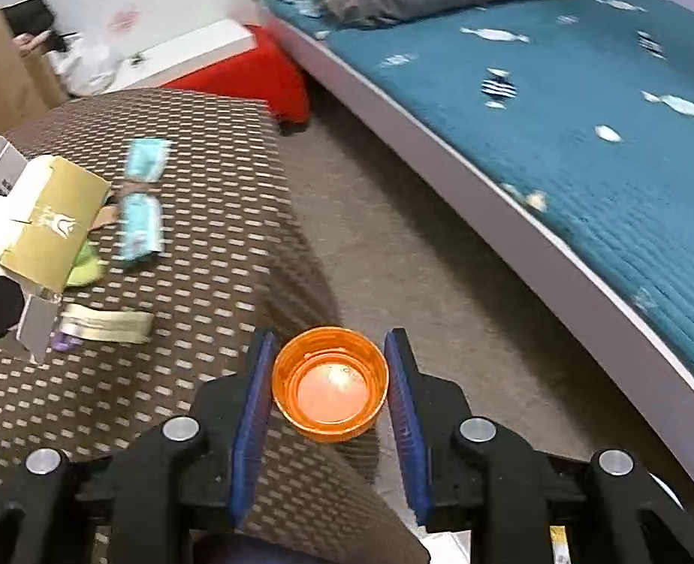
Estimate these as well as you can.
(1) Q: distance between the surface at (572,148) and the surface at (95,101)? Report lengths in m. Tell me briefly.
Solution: As the crow flies, the surface at (572,148) to the surface at (95,101) is 0.705 m.
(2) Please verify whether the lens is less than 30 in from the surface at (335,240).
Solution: No
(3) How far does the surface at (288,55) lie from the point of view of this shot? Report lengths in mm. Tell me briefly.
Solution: In this image, the depth of the surface at (288,55) is roughly 1404 mm.
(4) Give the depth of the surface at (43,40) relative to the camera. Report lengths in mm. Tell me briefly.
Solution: The distance from the camera to the surface at (43,40) is 1047 mm.
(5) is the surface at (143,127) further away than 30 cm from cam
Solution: Yes
